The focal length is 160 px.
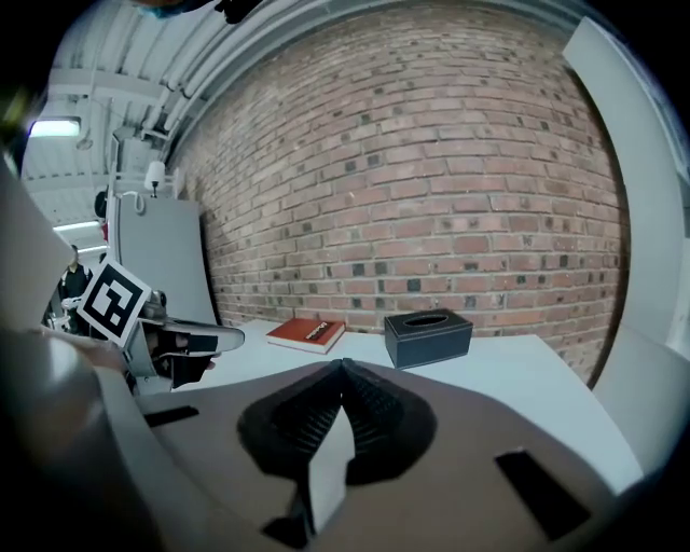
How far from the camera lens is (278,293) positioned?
2.263 ft

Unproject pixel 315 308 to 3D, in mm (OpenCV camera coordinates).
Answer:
(-122, 124, 629)

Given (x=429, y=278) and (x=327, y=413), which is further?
(x=429, y=278)

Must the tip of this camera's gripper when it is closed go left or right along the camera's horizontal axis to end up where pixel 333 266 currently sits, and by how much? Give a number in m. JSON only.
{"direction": "left", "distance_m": 0.038}

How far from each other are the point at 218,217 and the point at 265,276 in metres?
0.516

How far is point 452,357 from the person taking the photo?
0.347 meters

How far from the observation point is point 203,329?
0.456ft

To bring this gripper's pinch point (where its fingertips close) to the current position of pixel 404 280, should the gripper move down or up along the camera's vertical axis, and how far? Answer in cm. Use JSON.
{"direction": "up", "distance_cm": 4.2}

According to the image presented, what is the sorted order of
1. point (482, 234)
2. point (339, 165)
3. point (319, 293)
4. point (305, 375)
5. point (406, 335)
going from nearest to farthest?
point (305, 375) < point (406, 335) < point (482, 234) < point (339, 165) < point (319, 293)

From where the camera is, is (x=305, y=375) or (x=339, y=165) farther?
(x=339, y=165)

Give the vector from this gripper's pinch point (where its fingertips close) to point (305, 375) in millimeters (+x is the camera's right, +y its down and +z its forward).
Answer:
(-17, 5, -20)

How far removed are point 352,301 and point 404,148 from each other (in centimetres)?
52.9

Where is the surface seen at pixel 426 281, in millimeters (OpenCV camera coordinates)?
(241, 14, 463)

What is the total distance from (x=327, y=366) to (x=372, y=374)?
0.032 meters

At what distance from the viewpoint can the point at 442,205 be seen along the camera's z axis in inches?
16.02

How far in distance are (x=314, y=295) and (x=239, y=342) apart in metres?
0.444

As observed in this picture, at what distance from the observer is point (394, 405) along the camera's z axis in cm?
6.0

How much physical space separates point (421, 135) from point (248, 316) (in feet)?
3.586

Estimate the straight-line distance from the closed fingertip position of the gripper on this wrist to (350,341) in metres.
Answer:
0.441

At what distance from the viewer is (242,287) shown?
2.572 feet

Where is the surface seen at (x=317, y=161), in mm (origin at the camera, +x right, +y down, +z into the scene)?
(-104, -420, 512)

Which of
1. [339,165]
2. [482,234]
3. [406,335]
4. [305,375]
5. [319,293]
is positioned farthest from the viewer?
[319,293]

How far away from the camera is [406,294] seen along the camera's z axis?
0.492m

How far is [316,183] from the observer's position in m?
0.532

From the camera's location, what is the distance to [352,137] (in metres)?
0.452

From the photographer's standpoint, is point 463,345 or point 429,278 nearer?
point 463,345

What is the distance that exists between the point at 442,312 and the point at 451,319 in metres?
0.048
